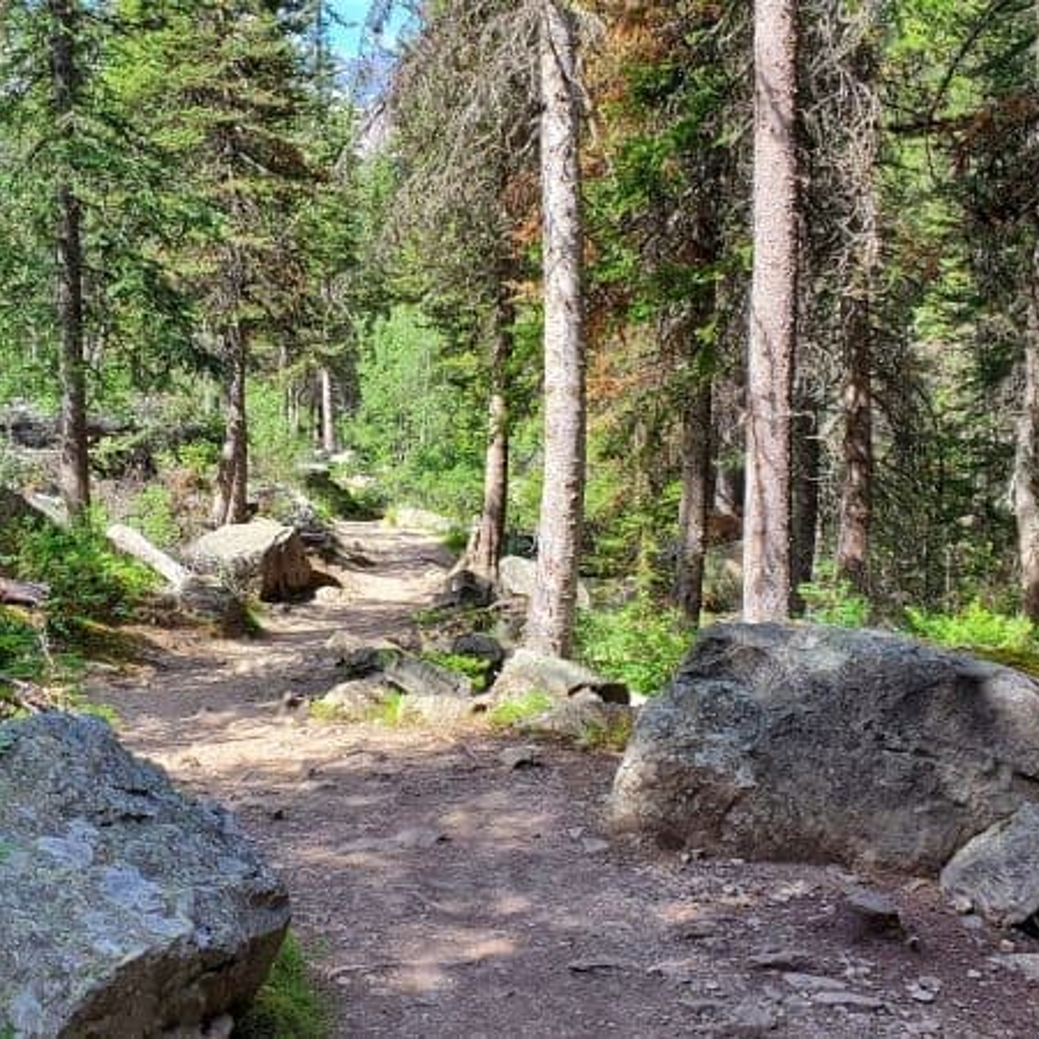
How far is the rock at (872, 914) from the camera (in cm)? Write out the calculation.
Edge pixels: (839, 911), (901, 911)
Real span ≈ 28.7 cm
Span in pixels = 901 − 839 = 62 px
Focal length ≈ 1070 px
Distance = focal length × real span / span in pixels = 1070 × 28.7 / 62 = 495.3 cm
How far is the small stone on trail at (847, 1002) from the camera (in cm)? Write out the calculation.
Edge pixels: (809, 995), (886, 1006)
Real span ≈ 31.8 cm
Span in pixels = √((886 − 809)² + (1006 − 995)²) = 78 px
Distance = focal length × real span / span in pixels = 1070 × 31.8 / 78 = 436.2 cm
